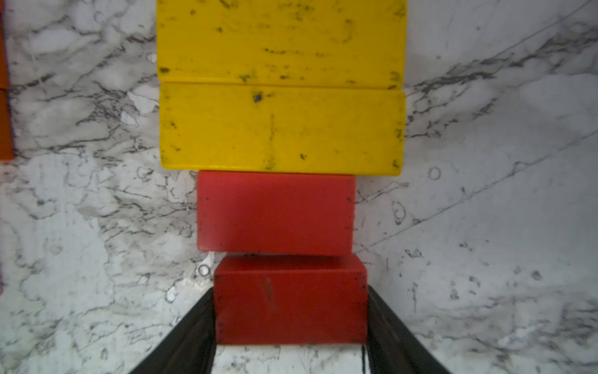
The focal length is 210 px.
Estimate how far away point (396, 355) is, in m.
0.065
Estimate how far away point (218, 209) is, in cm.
8.0
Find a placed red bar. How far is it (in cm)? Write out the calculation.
Location: (283, 299)
Edges: (215, 300), (367, 299)
Size in the image = sqrt((367 - 215)**2 + (300 - 299)**2) = 152 px
True size ~ 5.7 cm
Depth = focal length * true size / size in the image = 210 * 5.7 / 152 = 7.9 cm
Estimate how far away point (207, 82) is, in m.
0.076
